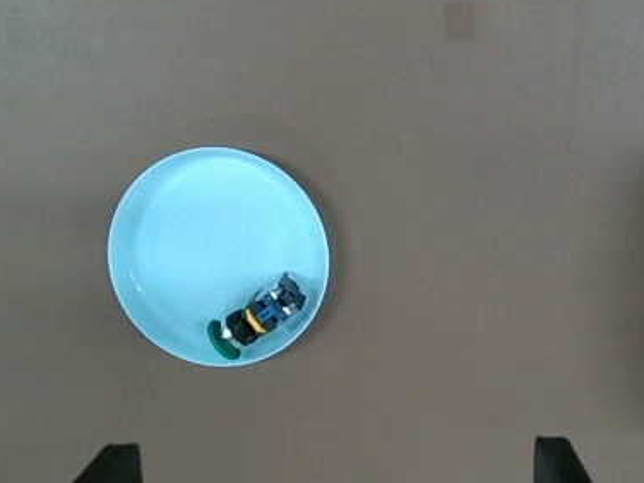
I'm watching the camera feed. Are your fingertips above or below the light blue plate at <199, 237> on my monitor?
below
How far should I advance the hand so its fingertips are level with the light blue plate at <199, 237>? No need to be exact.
16 in
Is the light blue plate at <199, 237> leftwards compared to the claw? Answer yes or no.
yes
